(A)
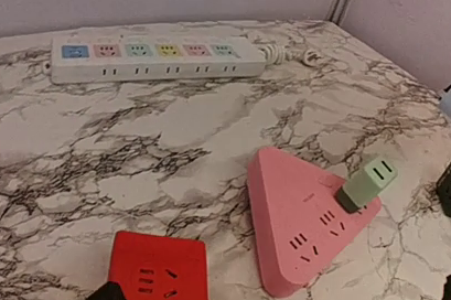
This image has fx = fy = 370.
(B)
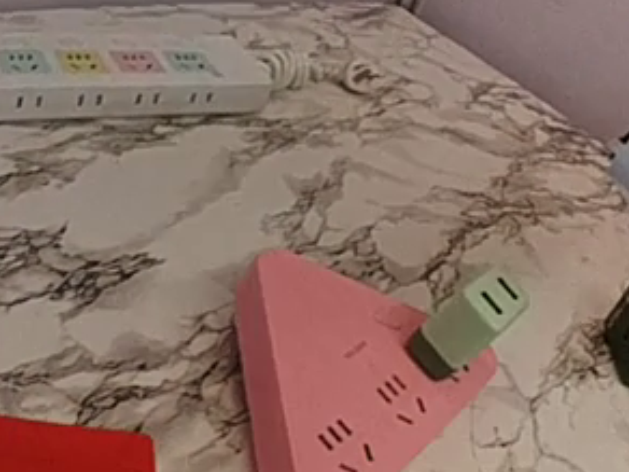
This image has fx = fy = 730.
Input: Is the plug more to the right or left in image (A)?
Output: Right
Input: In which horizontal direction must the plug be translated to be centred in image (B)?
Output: Left
